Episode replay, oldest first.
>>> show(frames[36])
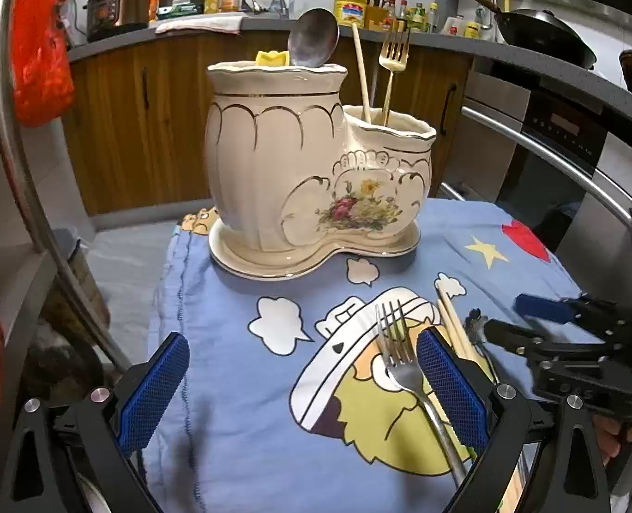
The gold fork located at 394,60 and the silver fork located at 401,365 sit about 260 millimetres from each other.
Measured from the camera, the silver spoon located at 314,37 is 147 millimetres away.
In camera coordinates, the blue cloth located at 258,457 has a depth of 117 millimetres.
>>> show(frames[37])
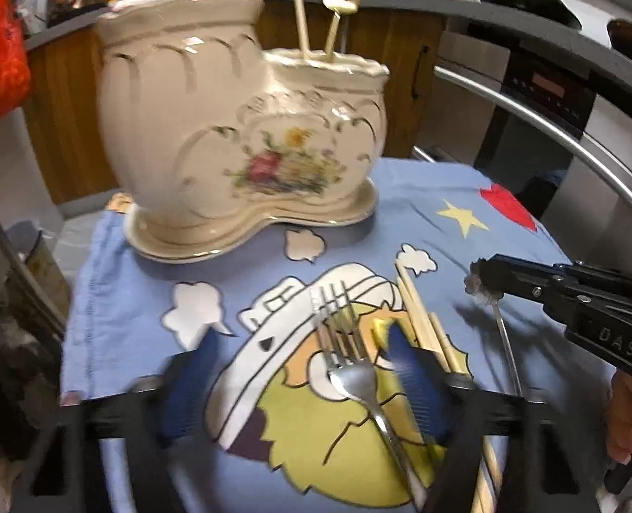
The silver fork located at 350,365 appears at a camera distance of 137 millimetres.
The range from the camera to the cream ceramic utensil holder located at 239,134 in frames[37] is 117 millimetres.
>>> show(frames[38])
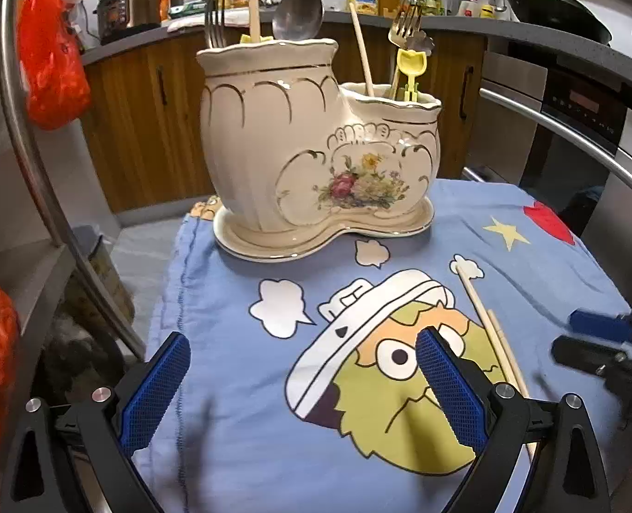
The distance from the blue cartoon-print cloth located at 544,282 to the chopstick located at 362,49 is 258 millimetres.
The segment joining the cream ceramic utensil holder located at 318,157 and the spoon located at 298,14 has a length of 106 millimetres.
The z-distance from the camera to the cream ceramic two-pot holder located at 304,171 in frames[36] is 149 millimetres.
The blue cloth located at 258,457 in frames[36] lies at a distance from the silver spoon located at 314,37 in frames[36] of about 251 millimetres.
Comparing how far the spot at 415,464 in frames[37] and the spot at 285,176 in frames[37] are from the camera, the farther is the spot at 285,176 in frames[37].
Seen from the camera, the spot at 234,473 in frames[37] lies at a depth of 92 millimetres.
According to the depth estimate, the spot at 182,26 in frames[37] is 73 millimetres from the camera.
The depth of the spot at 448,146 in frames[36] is 663 millimetres.
